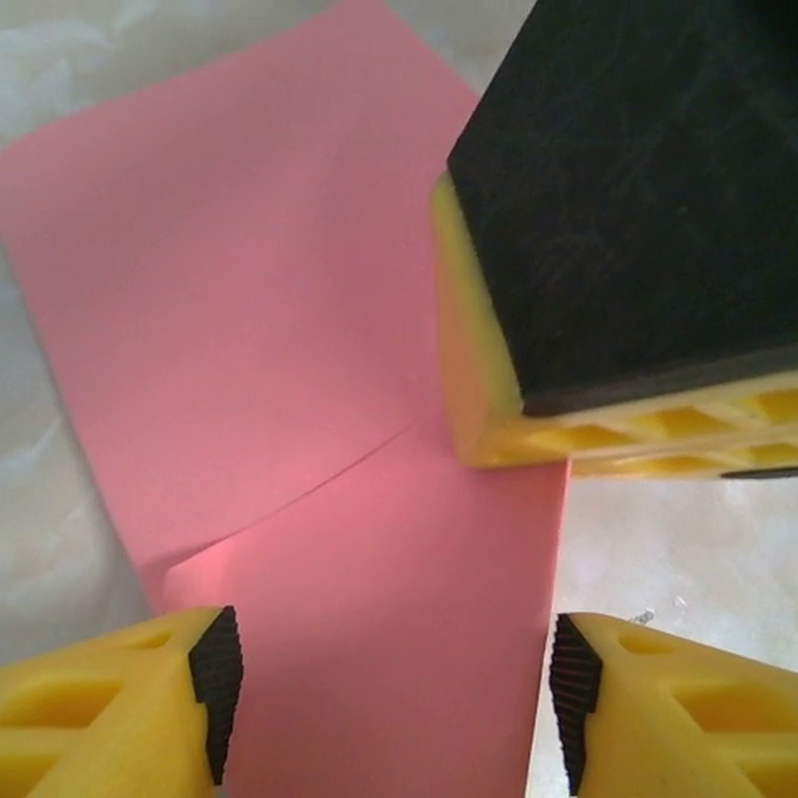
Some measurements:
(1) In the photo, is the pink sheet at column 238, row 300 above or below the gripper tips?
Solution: In the photo, the pink sheet at column 238, row 300 is above the gripper tips.
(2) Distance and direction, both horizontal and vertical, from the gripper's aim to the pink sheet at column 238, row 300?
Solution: I'd say 0.035 meters to the left and 0.029 meters up.
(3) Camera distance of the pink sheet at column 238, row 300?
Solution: Approximately 0.144 meters.
